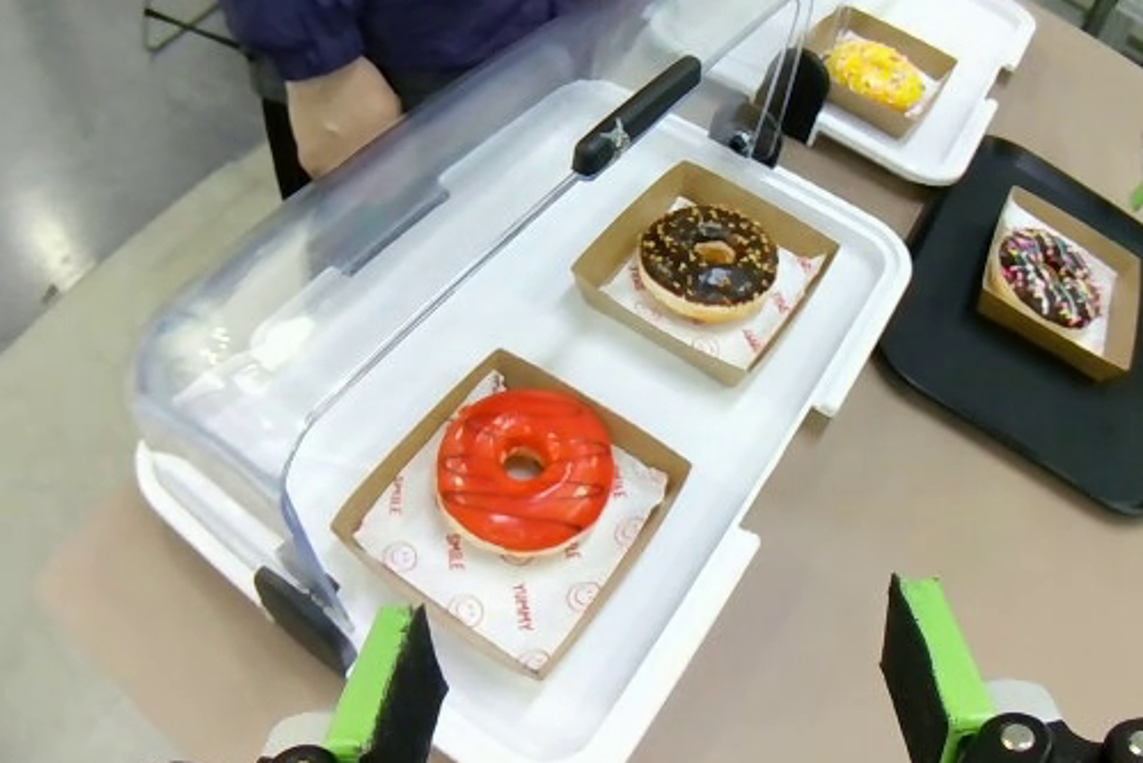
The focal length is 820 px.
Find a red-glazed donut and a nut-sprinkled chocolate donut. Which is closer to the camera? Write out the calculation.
Red-glazed donut: at (518, 516), depth ≈ 41.1 cm
Nut-sprinkled chocolate donut: at (708, 260), depth ≈ 54.2 cm
Depths: 41.1 < 54.2
Answer: red-glazed donut
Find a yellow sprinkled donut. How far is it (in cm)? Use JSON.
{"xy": [871, 69], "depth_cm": 69.1}
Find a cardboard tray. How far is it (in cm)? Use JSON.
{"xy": [688, 179], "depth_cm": 58.7}
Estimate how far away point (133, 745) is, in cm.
98.7
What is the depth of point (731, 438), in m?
0.49
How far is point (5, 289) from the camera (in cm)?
135.8
